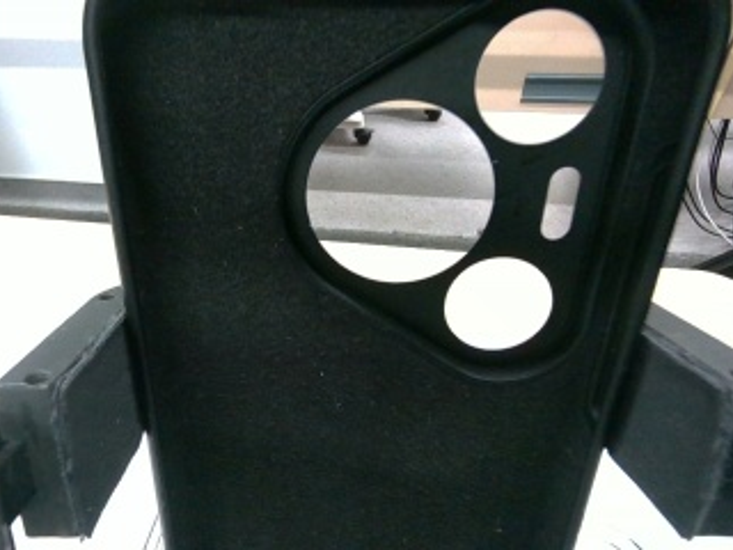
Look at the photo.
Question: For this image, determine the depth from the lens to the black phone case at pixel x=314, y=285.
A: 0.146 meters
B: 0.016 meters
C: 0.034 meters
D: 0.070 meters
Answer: D

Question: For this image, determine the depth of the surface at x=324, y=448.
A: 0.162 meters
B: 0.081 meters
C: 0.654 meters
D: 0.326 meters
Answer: B

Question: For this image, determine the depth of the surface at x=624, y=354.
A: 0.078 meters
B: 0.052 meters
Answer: A

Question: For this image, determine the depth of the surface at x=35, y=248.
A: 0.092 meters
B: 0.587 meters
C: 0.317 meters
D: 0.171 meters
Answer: C

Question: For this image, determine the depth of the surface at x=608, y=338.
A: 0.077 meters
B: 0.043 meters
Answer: A

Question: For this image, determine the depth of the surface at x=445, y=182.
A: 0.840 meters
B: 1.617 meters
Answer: B

